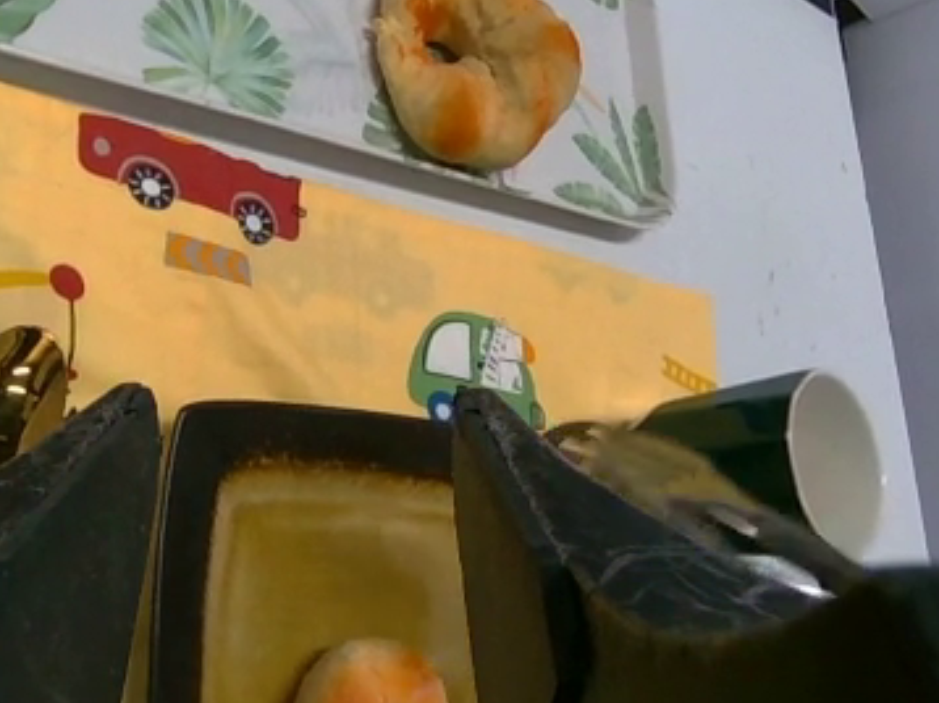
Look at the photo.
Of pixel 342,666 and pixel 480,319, pixel 342,666 is higher.
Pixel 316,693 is 0.02 meters above the tabletop.
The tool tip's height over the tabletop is 0.21 meters.
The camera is 0.33 meters above the tabletop.
